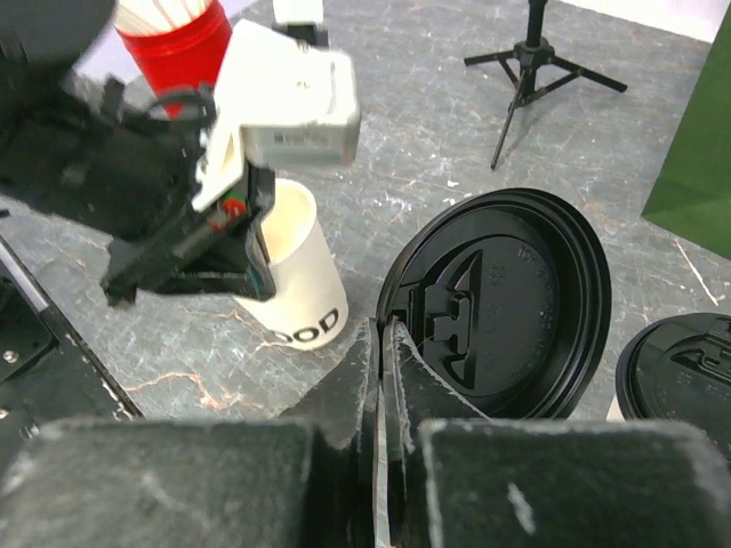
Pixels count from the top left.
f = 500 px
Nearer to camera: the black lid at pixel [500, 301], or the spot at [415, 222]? The black lid at pixel [500, 301], I think.
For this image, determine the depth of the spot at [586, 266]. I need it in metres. It's 0.170 metres away.
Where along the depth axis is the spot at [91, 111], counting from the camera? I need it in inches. Close to 7.7 inches.
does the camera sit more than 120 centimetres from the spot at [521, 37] no
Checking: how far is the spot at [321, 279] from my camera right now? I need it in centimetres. Estimated at 34.3 centimetres.
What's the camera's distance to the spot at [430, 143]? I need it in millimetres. It's 538 millimetres away.
